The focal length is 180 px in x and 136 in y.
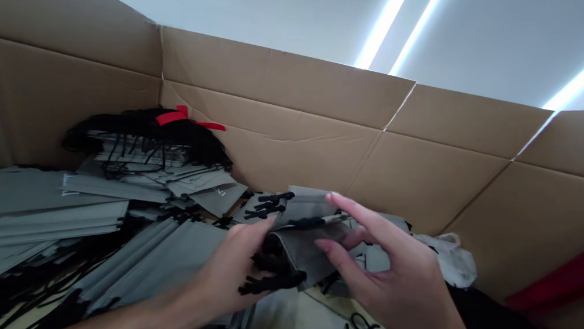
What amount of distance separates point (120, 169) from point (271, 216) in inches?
16.82

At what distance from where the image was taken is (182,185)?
1.438ft

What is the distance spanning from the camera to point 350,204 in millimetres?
176

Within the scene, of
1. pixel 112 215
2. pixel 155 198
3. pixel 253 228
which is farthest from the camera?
pixel 155 198

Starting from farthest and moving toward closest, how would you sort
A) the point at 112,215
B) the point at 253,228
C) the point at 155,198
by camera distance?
1. the point at 155,198
2. the point at 112,215
3. the point at 253,228

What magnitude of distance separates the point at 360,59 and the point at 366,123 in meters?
0.305

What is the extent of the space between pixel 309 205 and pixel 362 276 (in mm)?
104

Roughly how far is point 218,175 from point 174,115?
27.2 centimetres

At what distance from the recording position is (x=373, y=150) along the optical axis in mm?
583

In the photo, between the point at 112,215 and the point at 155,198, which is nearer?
the point at 112,215

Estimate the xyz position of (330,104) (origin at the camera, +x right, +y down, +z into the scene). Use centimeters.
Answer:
(11.2, -23.5, 52.5)

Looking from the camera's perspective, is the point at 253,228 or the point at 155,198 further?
the point at 155,198

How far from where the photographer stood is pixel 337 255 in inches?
7.12

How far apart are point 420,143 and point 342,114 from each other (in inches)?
10.18

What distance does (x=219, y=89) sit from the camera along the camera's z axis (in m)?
0.532

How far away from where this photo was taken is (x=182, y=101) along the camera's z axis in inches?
22.20

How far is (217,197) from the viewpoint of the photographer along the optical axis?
0.505 meters

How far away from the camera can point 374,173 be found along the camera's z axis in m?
0.613

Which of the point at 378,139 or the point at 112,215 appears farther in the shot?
the point at 378,139

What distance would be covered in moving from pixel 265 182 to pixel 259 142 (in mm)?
200

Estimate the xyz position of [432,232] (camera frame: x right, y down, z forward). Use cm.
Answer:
(48.5, 31.2, 66.7)

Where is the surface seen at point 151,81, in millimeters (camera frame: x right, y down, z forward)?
(-398, -312, 478)

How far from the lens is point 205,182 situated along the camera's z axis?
482 mm
